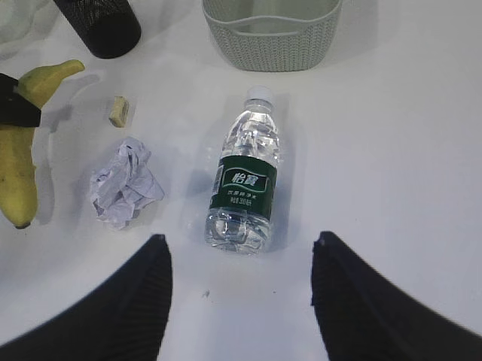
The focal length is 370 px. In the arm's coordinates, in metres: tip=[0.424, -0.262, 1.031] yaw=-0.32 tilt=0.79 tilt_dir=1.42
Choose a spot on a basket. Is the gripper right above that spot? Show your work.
Basket: pixel (263, 35)
Spot straight below the gripper: (278, 282)
Gap right in the image ≈ -0.001 m
Gap up in the image ≈ 0.243 m
Image right, in the arm's axes = (cos(yaw), sin(yaw)) = (cos(-0.32), sin(-0.32)) = (0.949, -0.315)
Image up, in the arm's axes = (-sin(yaw), cos(yaw)) = (0.315, 0.949)
Move = gap right × image right + gap up × image up = -0.001 × (0.949, -0.315) + 0.243 × (0.315, 0.949) = (0.076, 0.231) m
Goal = tip + move = (0.424, -0.262) + (0.076, 0.231) = (0.500, -0.031) m
Length of the move = √(0.076² + 0.231²) = 0.243 m
Lined up (within 0.02 m)? 0.243 ≥ 0.02, so no
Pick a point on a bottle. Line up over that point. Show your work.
Bottle: pixel (243, 189)
Spot straight below the gripper: (278, 282)
Gap right in the image ≈ -0.026 m
Gap up in the image ≈ 0.079 m
Image right, in the arm's axes = (cos(yaw), sin(yaw)) = (cos(-0.32), sin(-0.32)) = (0.949, -0.315)
Image up, in the arm's axes = (-sin(yaw), cos(yaw)) = (0.315, 0.949)
Move = gap right × image right + gap up × image up = -0.026 × (0.949, -0.315) + 0.079 × (0.315, 0.949) = (0.000, 0.083) m
Goal = tip + move = (0.424, -0.262) + (0.000, 0.083) = (0.424, -0.179) m
Length of the move = √(0.000² + 0.083²) = 0.083 m
Already lined up (within 0.02 m)? 0.083 ≥ 0.02, so no
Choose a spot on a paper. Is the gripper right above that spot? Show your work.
Paper: pixel (124, 186)
Spot straight below the gripper: (278, 282)
Gap right in the image ≈ -0.149 m
Gap up in the image ≈ 0.095 m
Image right, in the arm's axes = (cos(yaw), sin(yaw)) = (cos(-0.32), sin(-0.32)) = (0.949, -0.315)
Image up, in the arm's axes = (-sin(yaw), cos(yaw)) = (0.315, 0.949)
Move = gap right × image right + gap up × image up = -0.149 × (0.949, -0.315) + 0.095 × (0.315, 0.949) = (-0.111, 0.137) m
Goal = tip + move = (0.424, -0.262) + (-0.111, 0.137) = (0.313, -0.125) m
Length of the move = √((-0.111)² + 0.137²) = 0.176 m
Lined up (within 0.02 m)? 0.176 ≥ 0.02, so no
